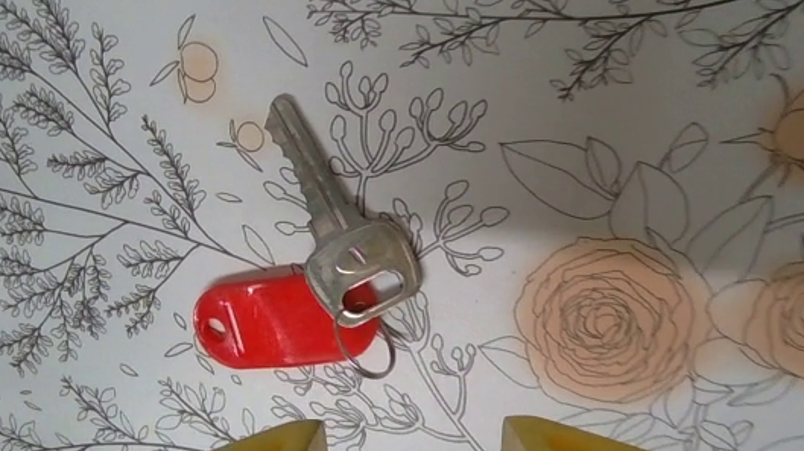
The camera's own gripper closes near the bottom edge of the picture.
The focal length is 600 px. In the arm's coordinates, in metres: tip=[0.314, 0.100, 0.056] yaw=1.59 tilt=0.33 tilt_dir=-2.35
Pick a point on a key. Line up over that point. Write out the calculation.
Key: pixel (350, 263)
Spot straight below the gripper: (457, 333)
Offset right in the picture ≈ -0.025 m
Offset up in the picture ≈ 0.016 m
Picture right, in the arm's axes = (cos(yaw), sin(yaw)) = (cos(1.59), sin(1.59)) = (-0.019, 1.000)
Picture up, in the arm's axes = (-sin(yaw), cos(yaw)) = (-1.000, -0.019)
Move = offset right × picture right + offset up × picture up = -0.025 × (-0.019, 1.000) + 0.016 × (-1.000, -0.019) = (-0.016, -0.025) m
Goal = tip + move = (0.314, 0.100) + (-0.016, -0.025) = (0.298, 0.075) m
Length of the move = √((-0.016)² + (-0.025)²) = 0.030 m
Already lined up (within 0.02 m)? 0.030 ≥ 0.02, so no
